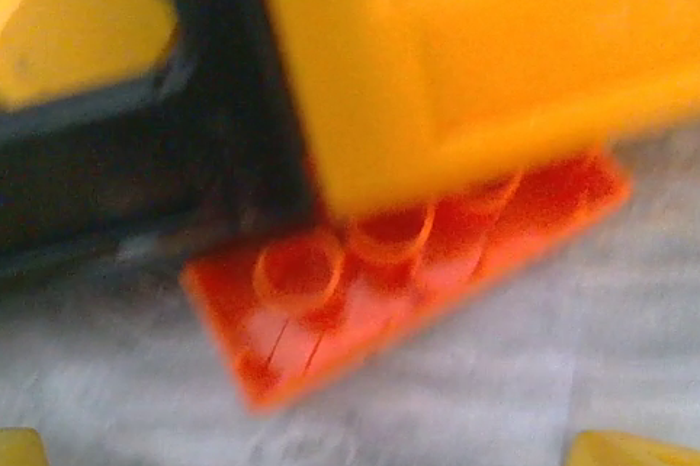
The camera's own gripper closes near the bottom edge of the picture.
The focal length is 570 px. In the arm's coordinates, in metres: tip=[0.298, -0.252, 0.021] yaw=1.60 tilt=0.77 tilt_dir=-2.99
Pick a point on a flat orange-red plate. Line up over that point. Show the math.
Flat orange-red plate: pixel (337, 299)
Spot straight below the gripper: (311, 460)
Gap right in the picture ≈ 0.006 m
Gap up in the picture ≈ 0.024 m
Picture right, in the arm's axes = (cos(yaw), sin(yaw)) = (cos(1.60), sin(1.60)) = (-0.029, 1.000)
Picture up, in the arm's axes = (-sin(yaw), cos(yaw)) = (-1.000, -0.029)
Move = gap right × picture right + gap up × picture up = 0.006 × (-0.029, 1.000) + 0.024 × (-1.000, -0.029) = (-0.024, 0.005) m
Goal = tip + move = (0.298, -0.252) + (-0.024, 0.005) = (0.274, -0.247) m
Length of the move = √((-0.024)² + 0.005²) = 0.025 m
Lined up before the move (within 0.02 m)? 0.025 ≥ 0.02, so no
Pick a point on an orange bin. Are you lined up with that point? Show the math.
Orange bin: pixel (527, 28)
Spot straight below the gripper: (311, 460)
Gap right in the picture ≈ 0.030 m
Gap up in the picture ≈ 0.049 m
Picture right, in the arm's axes = (cos(yaw), sin(yaw)) = (cos(1.60), sin(1.60)) = (-0.029, 1.000)
Picture up, in the arm's axes = (-sin(yaw), cos(yaw)) = (-1.000, -0.029)
Move = gap right × picture right + gap up × picture up = 0.030 × (-0.029, 1.000) + 0.049 × (-1.000, -0.029) = (-0.050, 0.029) m
Goal = tip + move = (0.298, -0.252) + (-0.050, 0.029) = (0.248, -0.223) m
Length of the move = √((-0.050)² + 0.029²) = 0.058 m
Lined up (within 0.02 m)? 0.058 ≥ 0.02, so no
